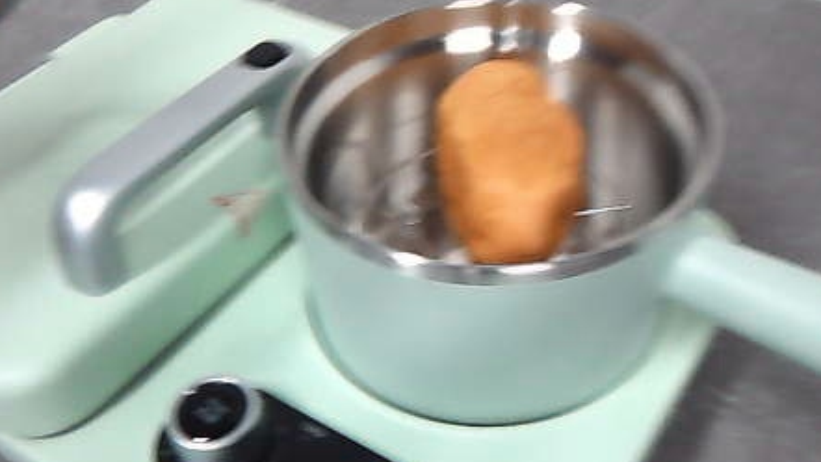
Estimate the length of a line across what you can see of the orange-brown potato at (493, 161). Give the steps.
Physical size ≈ 5.5 cm
Edge pixels: (435, 161), (584, 161)
Apparent size = 584 − 435 = 149 px
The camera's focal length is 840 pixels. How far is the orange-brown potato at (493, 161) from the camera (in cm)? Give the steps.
Distance = focal length × physical size ÷ apparent size = 840 × 5.5 ÷ 149 = 31.0 cm
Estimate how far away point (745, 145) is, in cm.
50.8
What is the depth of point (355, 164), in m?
0.348
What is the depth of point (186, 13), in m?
0.461
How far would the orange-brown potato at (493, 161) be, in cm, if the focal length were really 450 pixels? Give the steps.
Distance = focal length × physical size ÷ apparent size = 450 × 5.5 ÷ 149 = 16.6 cm
